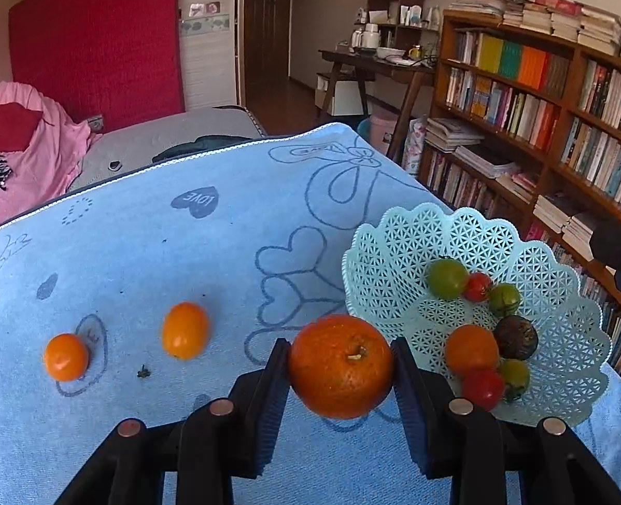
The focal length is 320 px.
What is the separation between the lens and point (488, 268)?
0.867 ft

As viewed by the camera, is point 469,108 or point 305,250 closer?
point 305,250

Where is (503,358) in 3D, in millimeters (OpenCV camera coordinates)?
(146, 80, 202)

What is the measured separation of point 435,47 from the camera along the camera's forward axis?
1.654 m

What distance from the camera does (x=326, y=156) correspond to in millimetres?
449

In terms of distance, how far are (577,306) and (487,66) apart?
1541 millimetres

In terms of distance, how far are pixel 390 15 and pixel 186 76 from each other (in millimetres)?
1957

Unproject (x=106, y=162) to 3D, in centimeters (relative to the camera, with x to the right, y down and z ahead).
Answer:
(-107.6, -47.6, 137.7)

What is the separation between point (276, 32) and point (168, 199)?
17.591 ft

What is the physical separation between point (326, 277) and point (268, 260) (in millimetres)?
58

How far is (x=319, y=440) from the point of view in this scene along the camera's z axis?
17.4 centimetres

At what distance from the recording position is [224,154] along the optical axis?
493 mm

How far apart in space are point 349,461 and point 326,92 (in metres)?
2.845

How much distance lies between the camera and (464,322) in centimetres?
23.1

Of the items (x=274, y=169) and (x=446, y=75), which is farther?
(x=446, y=75)

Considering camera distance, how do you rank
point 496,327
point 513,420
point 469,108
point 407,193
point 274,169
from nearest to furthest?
point 513,420 → point 496,327 → point 407,193 → point 274,169 → point 469,108

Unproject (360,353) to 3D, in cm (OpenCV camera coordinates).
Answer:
(1.6, 3.3, 9.9)

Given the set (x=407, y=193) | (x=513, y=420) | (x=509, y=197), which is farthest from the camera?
(x=509, y=197)

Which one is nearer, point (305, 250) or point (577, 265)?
point (305, 250)

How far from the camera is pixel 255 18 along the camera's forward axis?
160.88 inches

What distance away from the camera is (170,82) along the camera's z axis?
7.852 ft

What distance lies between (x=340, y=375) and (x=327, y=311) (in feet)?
0.509

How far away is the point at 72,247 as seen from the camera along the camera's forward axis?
1.041 feet
